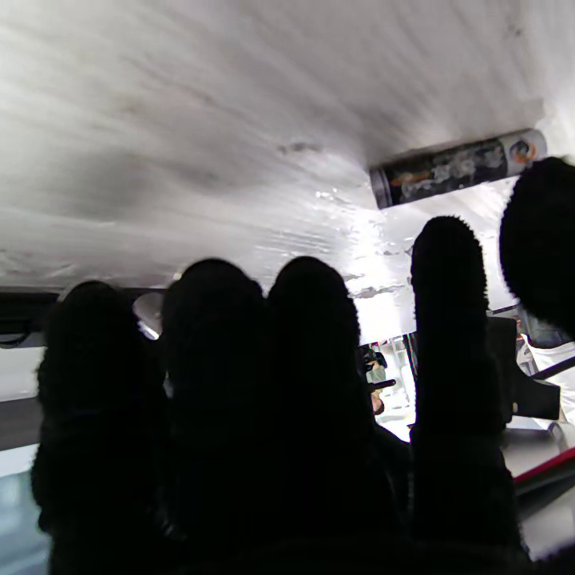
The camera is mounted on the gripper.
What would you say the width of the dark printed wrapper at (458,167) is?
10 millimeters

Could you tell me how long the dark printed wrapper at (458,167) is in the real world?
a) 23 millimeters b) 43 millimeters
b

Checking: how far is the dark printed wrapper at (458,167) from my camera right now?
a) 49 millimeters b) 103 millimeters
b

